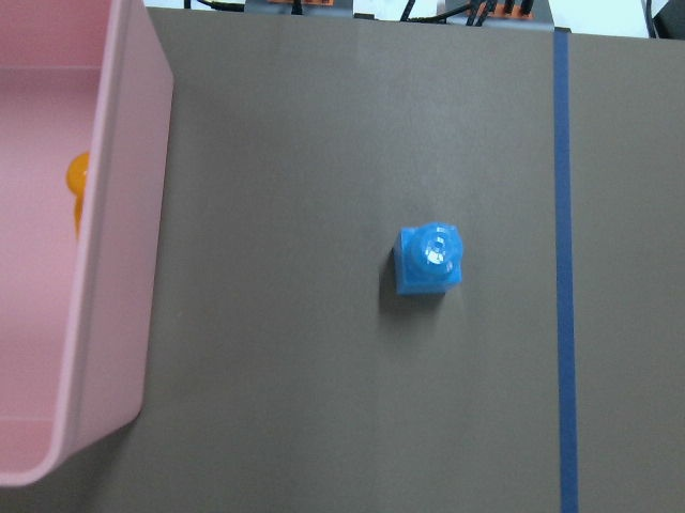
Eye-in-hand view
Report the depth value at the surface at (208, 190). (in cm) About 31.3 cm.
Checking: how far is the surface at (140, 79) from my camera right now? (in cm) About 25.6 cm.
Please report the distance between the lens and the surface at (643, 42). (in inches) About 13.5 in.
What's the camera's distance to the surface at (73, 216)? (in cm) About 30.6 cm.
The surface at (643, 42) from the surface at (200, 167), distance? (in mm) About 315 mm.
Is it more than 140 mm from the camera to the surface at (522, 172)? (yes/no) Yes.
